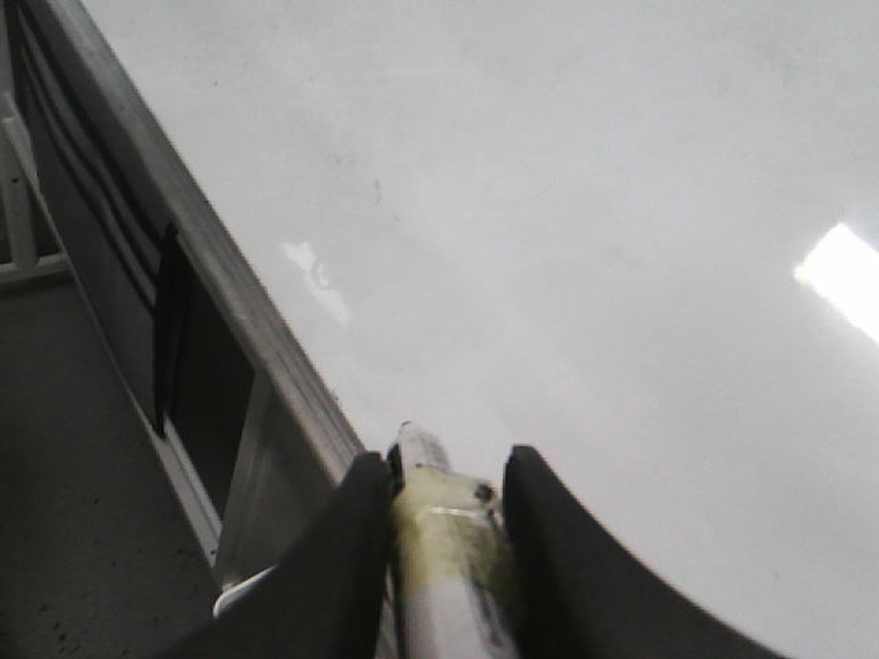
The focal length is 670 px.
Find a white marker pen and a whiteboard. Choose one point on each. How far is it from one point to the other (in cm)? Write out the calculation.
White marker pen: at (447, 551), depth ≈ 9.2 cm
Whiteboard: at (577, 247), depth ≈ 27.8 cm
Offset in the image plane ≈ 8.1 cm
Depth offset = 27.8 - 9.2 = 18.6 cm
Straight-line distance = sqrt(offset in the image plane^2 + depth offset^2) = sqrt(8.1^2 + 18.6^2) = 20.3 cm
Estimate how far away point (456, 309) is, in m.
0.285
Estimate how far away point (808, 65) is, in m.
0.270
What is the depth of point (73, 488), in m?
1.098
